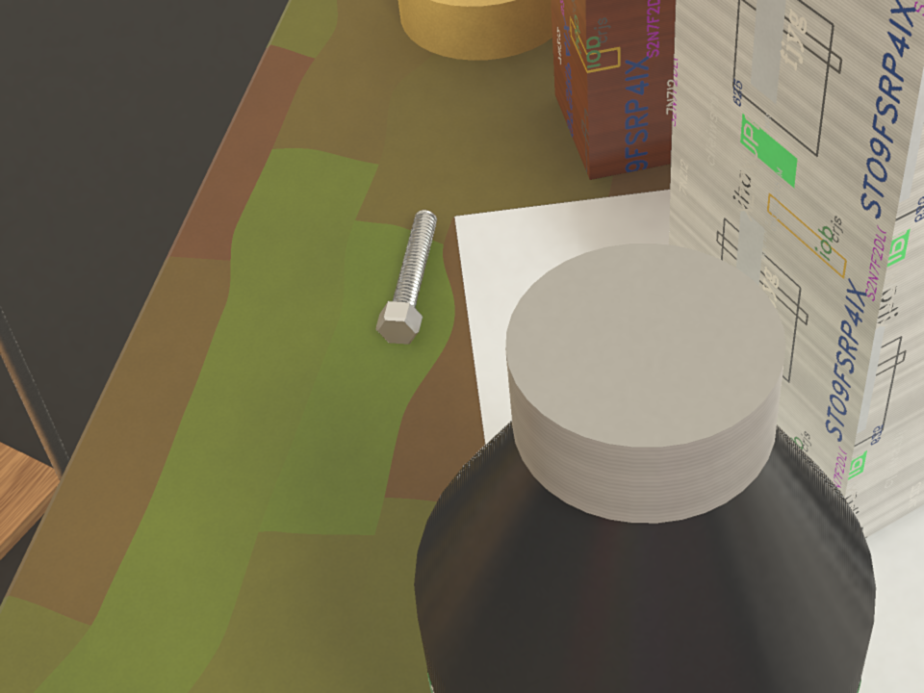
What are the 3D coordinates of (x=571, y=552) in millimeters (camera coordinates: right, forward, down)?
(12, 164, 23)

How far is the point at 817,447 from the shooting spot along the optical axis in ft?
0.957

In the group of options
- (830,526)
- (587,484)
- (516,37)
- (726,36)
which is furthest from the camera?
(516,37)

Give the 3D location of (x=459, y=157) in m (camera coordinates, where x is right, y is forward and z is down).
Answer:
(-0.001, 0.406, -0.053)

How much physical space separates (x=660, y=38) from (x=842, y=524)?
0.208 m

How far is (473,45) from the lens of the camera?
0.432 m

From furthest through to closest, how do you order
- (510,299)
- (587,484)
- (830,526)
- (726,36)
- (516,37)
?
1. (516,37)
2. (510,299)
3. (726,36)
4. (830,526)
5. (587,484)

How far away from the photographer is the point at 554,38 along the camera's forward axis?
0.402 m

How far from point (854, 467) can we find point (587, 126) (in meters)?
0.134

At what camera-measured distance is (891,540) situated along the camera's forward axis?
1.011 ft

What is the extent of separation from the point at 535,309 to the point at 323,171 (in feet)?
0.832

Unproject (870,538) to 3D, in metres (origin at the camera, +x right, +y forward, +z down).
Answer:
(0.087, 0.309, 0.041)

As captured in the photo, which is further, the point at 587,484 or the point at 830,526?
the point at 830,526

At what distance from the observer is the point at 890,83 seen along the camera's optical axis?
222 millimetres

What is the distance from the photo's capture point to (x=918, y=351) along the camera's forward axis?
0.268 m

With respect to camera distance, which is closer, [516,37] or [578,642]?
[578,642]

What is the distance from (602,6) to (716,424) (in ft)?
0.739

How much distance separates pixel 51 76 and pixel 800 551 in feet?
6.496

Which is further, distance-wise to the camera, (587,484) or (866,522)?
(866,522)

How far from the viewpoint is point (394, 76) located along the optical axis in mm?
434

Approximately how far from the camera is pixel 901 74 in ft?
0.718

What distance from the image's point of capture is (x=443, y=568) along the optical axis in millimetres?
183
